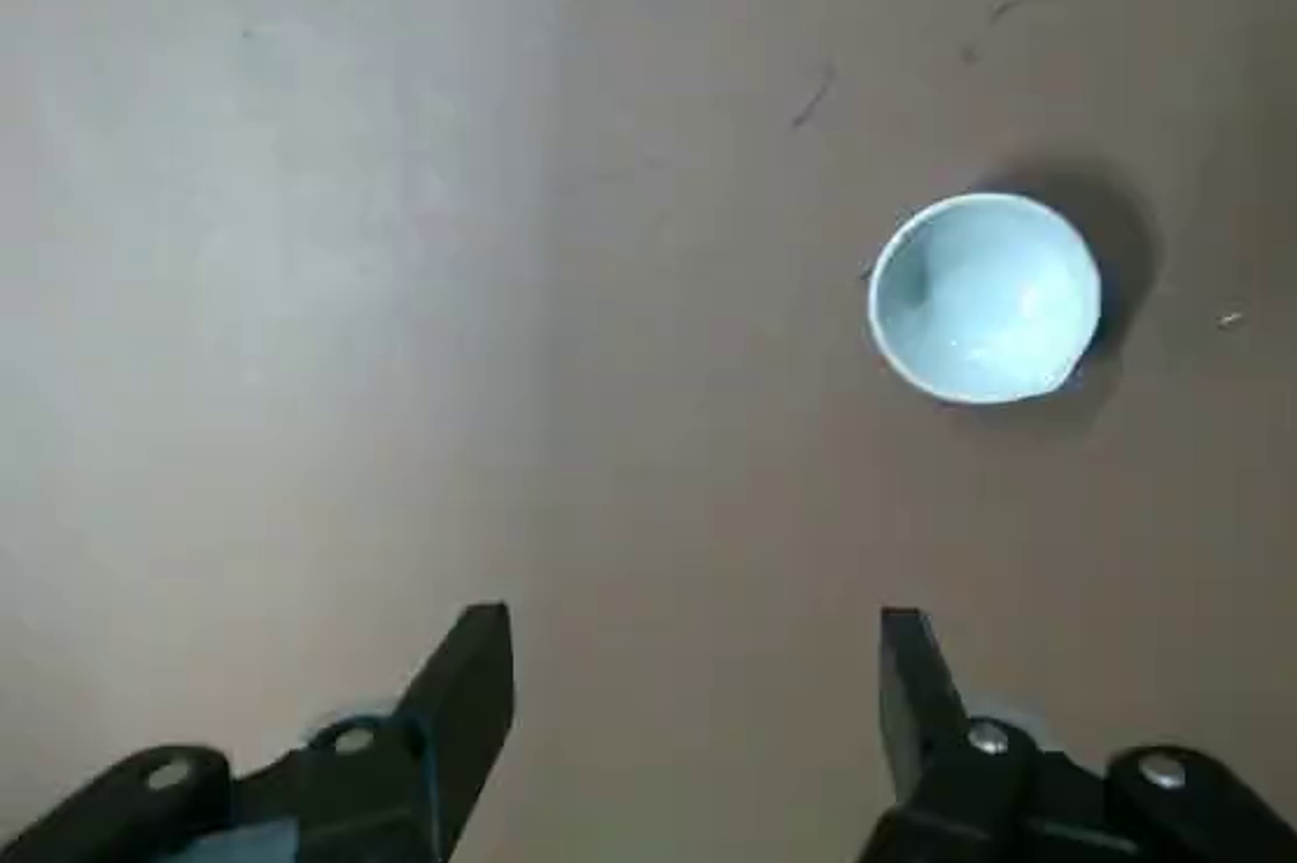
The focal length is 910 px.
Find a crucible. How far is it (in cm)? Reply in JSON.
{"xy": [987, 302], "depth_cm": 28.2}
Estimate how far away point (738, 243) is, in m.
0.30
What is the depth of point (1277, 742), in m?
0.33
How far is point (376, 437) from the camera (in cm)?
35.9
